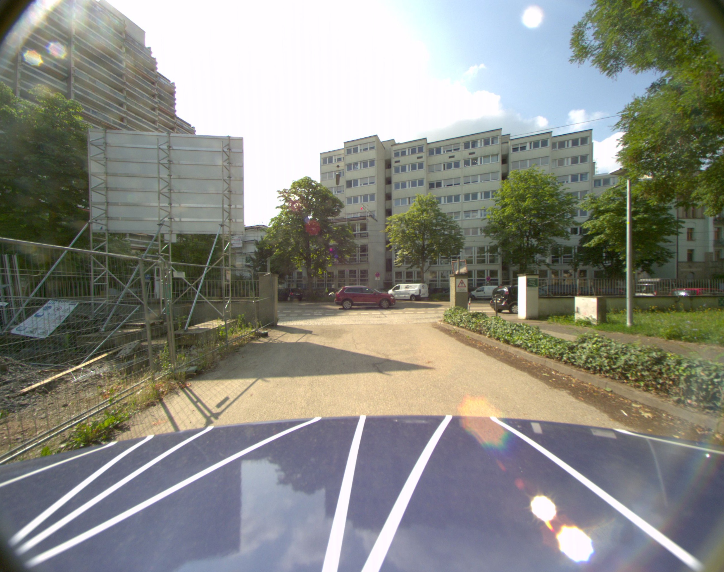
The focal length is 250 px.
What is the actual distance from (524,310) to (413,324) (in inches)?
234

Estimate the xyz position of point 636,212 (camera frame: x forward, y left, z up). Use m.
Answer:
(16.03, -17.20, 4.78)

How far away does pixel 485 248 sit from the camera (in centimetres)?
3893

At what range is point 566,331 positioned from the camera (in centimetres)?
883

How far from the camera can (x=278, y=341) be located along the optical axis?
774 centimetres

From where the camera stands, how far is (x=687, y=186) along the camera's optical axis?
13.4 ft

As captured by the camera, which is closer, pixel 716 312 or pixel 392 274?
pixel 716 312

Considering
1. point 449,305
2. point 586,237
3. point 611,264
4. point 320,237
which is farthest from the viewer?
point 586,237

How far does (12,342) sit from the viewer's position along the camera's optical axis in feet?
18.7

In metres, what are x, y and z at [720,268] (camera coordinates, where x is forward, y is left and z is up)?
(39.16, -54.99, 3.06)

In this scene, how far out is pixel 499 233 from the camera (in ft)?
114

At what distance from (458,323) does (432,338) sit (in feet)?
3.21

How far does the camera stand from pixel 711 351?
17.9 ft

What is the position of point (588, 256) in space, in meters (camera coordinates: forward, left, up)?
(33.22, -29.38, 4.19)

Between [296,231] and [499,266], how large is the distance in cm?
2975

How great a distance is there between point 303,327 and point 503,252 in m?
36.9

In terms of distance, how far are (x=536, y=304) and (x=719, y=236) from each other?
59224 millimetres

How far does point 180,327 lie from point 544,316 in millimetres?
13119

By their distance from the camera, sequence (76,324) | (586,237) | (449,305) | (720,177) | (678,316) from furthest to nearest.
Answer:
(586,237) → (449,305) → (678,316) → (76,324) → (720,177)

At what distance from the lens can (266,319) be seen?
9.24 m

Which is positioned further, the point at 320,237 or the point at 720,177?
the point at 320,237

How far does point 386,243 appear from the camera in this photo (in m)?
43.4
